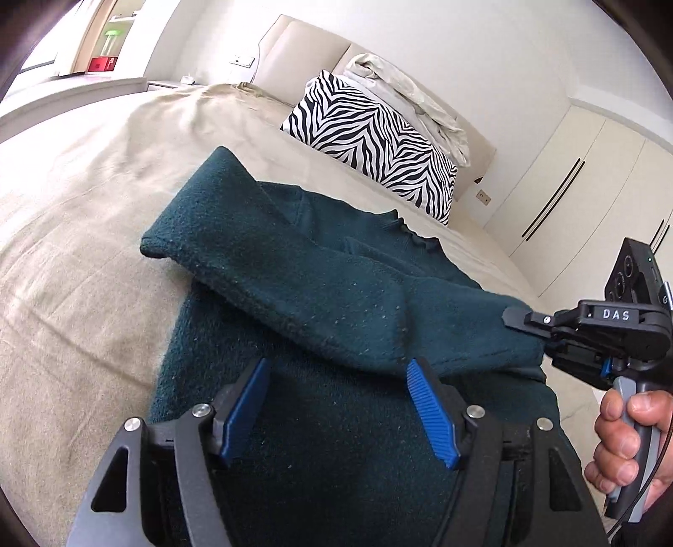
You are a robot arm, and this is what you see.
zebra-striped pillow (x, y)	[374, 147]
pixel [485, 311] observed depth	19.1 centimetres
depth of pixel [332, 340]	13.7 centimetres
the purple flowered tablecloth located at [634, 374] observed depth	Not in this picture
